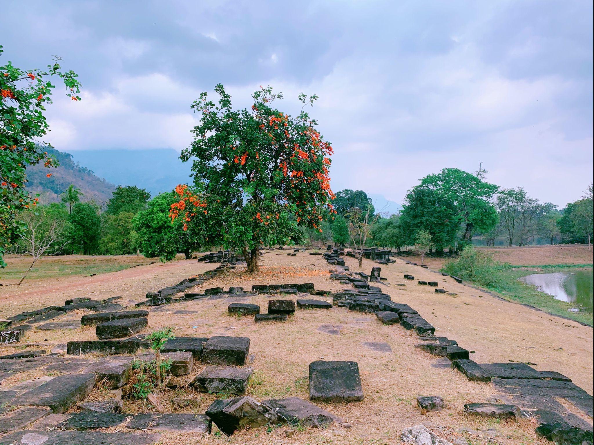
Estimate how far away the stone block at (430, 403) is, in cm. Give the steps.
Opposite edges: (417, 403), (444, 403)
Real size ≈ 28.6 cm
Apparent size = 444 - 417 = 27 px
Focal length ≈ 340 px
Depth = focal length * real size / apparent size = 340 * 28.6 / 27 = 360.1 cm
